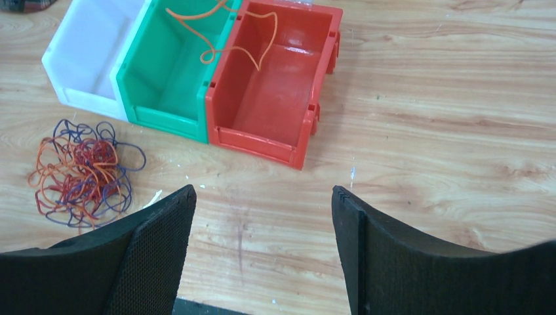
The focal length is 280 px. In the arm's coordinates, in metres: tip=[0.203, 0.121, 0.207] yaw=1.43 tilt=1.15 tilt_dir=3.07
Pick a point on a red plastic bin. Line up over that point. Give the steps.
Red plastic bin: pixel (263, 107)
Spot straight below the gripper: (297, 217)
Offset right in the picture ≈ -0.043 m
Offset up in the picture ≈ 0.143 m
Picture right, in the arm's axes = (cos(yaw), sin(yaw)) = (cos(1.43), sin(1.43)) = (0.140, 0.990)
Picture up, in the arm's axes = (-sin(yaw), cos(yaw)) = (-0.990, 0.140)
Move = offset right · picture right + offset up · picture up = -0.043 · (0.140, 0.990) + 0.143 · (-0.990, 0.140) = (-0.148, -0.023) m
Target = tip + move = (0.203, 0.121) + (-0.148, -0.023) = (0.055, 0.098) m
Length of the move = √((-0.148)² + (-0.023)²) = 0.150 m
Already lined up (within 0.02 m)? 0.150 ≥ 0.02, so no
